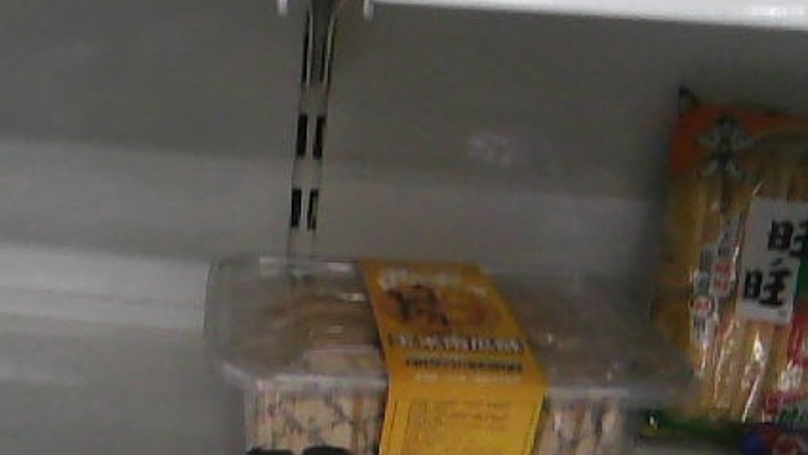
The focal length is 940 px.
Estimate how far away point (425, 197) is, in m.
0.62
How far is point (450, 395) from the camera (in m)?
0.43
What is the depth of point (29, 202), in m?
0.63
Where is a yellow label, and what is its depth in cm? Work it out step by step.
Pixel: (464, 398)
Opposite edges: (389, 392), (543, 382)
Apparent size = √((543 - 389)² + (392 - 382)²) = 154 px
Physical size ≈ 7.0 cm
Distance = focal length · physical size / apparent size = 940 · 7.0 / 154 = 42.7 cm
